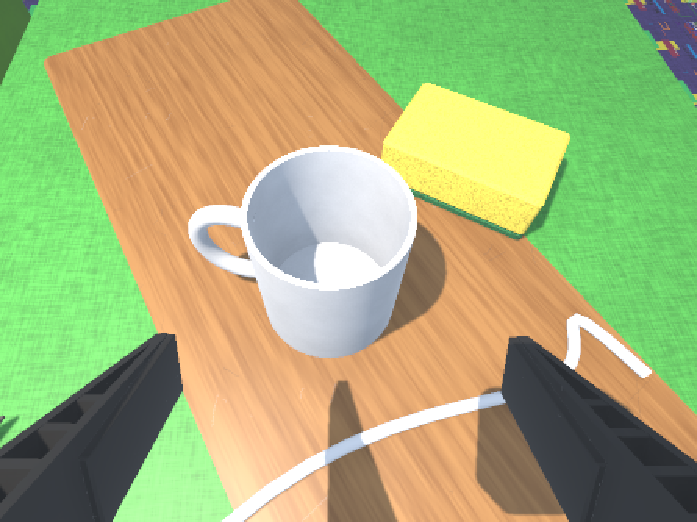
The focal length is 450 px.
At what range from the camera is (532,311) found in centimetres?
28.2

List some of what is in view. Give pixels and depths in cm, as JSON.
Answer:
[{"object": "sponge", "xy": [475, 158], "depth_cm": 29.1}, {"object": "mug", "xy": [321, 241], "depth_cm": 29.5}]

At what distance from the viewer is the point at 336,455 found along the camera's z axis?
0.231m

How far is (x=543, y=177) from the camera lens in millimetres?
285

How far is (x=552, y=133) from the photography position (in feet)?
0.998

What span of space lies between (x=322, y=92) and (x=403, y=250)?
23.3cm

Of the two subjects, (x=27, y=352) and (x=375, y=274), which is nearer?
(x=375, y=274)

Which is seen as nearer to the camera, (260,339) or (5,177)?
(260,339)

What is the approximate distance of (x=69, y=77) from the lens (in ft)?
1.239

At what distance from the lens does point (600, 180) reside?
0.339 metres

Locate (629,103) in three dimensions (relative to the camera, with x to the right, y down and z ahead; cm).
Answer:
(23.7, -13.3, 38.3)

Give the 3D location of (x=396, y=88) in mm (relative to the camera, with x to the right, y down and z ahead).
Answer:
(41, -148, 384)

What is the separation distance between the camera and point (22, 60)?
38.8cm

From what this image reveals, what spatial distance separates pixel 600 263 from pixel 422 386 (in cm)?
15.2

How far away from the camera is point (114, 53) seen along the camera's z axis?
39.5 centimetres

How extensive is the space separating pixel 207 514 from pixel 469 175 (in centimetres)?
24.1

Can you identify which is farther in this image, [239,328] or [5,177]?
[5,177]

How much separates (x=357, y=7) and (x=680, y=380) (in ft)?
1.347
